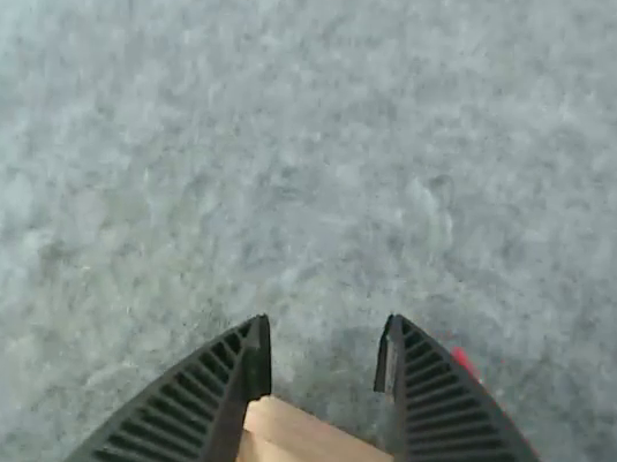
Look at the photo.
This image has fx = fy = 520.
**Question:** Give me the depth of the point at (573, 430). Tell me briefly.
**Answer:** The depth is 12.9 cm.

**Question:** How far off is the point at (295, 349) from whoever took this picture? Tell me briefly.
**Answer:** Maybe 14.5 cm.

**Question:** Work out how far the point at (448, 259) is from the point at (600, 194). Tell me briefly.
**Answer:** They're about 4.8 cm apart.

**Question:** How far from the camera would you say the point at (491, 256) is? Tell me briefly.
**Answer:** It's about 15.0 cm away.

